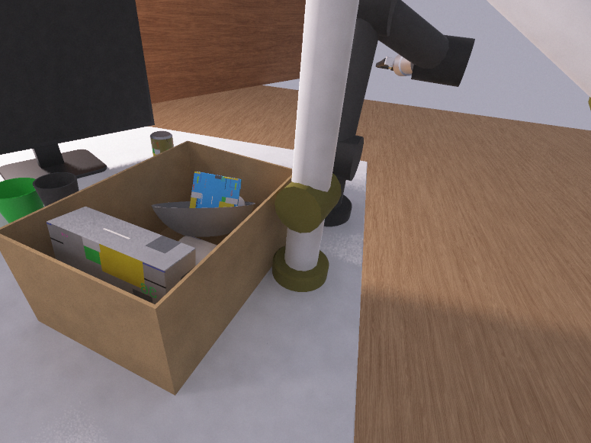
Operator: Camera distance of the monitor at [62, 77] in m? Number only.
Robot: 0.806
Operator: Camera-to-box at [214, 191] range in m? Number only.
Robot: 0.575
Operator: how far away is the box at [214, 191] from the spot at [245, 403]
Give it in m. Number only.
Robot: 0.336
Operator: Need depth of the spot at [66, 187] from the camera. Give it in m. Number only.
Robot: 0.635
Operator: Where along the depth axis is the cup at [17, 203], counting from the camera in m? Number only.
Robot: 0.642
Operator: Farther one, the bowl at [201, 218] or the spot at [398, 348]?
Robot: spot at [398, 348]
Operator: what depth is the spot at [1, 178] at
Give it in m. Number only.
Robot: 0.826
